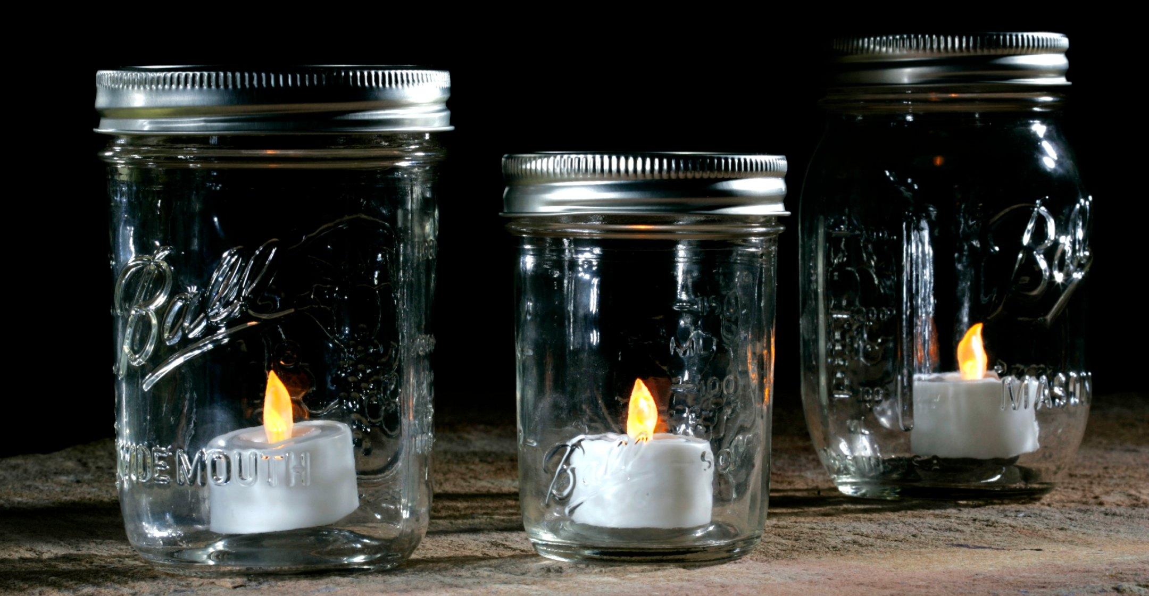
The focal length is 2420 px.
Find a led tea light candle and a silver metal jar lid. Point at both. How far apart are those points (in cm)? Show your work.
Led tea light candle: pixel (282, 472), depth ≈ 60.2 cm
Silver metal jar lid: pixel (271, 100), depth ≈ 59.1 cm
Offset in the image plane ≈ 9.2 cm
Depth offset = 60.2 - 59.1 = 1.1 cm
Total distance = sqrt(offset in the image plane^2 + depth offset^2) = sqrt(9.2^2 + 1.1^2) = 9.3 cm
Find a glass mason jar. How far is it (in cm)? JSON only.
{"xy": [272, 311], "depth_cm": 61.3}
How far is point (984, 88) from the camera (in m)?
0.716
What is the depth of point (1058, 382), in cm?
73.3
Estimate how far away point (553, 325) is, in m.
0.632
